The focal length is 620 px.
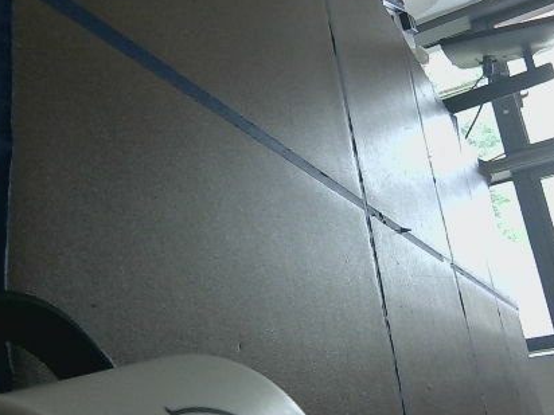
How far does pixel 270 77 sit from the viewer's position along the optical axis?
444 mm

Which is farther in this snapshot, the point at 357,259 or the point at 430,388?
the point at 430,388

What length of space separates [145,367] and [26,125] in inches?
4.08

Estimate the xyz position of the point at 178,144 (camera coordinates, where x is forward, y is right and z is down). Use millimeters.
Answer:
(311, -49, -32)

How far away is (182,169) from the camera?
309 mm

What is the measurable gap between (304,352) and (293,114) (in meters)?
0.18

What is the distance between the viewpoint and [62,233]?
0.23 metres

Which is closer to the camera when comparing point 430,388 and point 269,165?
point 269,165

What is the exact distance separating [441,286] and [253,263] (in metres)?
0.49

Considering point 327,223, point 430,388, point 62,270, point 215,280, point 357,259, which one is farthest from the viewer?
point 430,388

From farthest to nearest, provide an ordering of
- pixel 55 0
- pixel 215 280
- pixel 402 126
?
1. pixel 402 126
2. pixel 215 280
3. pixel 55 0

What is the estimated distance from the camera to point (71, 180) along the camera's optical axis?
23.7 centimetres

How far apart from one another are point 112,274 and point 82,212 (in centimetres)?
2.7

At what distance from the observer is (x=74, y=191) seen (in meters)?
0.24

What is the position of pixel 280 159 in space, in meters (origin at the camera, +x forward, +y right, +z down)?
(0.422, 0.002, -0.033)

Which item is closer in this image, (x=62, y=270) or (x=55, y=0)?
(x=62, y=270)

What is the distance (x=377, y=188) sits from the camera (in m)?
0.62

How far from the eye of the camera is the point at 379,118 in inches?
27.96

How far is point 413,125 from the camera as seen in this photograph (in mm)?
887

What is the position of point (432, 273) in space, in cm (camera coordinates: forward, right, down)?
(75.5, 18.8, 8.0)

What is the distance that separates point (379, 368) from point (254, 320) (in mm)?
199

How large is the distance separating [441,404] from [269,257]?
36.1 centimetres

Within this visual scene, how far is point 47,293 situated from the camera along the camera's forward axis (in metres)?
0.21
